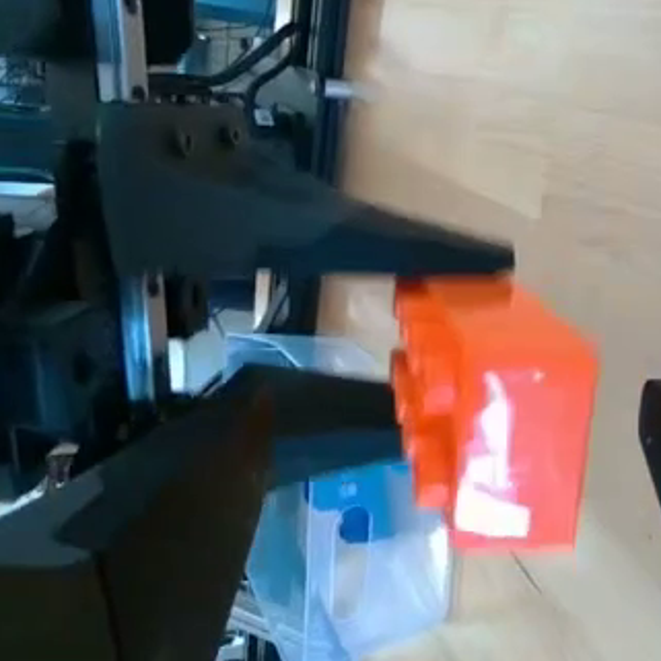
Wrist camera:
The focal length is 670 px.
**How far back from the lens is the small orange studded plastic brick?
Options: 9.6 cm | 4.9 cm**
9.6 cm

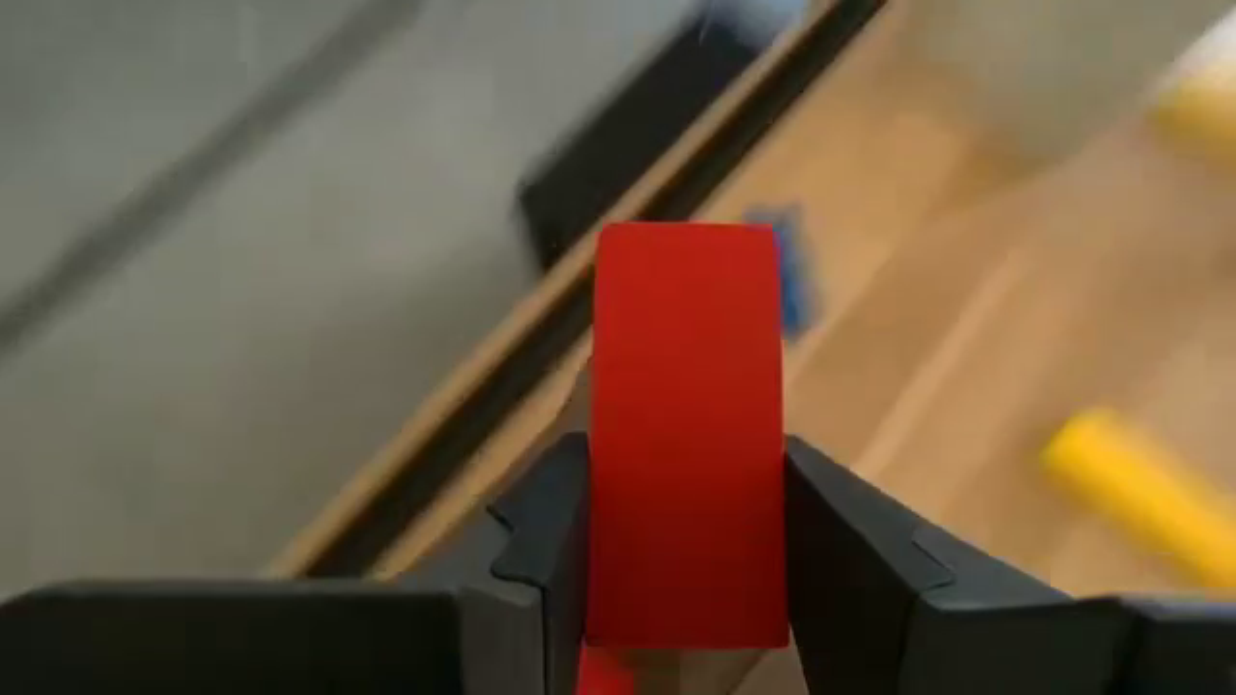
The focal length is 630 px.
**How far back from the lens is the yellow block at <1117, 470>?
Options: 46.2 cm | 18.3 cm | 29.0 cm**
29.0 cm

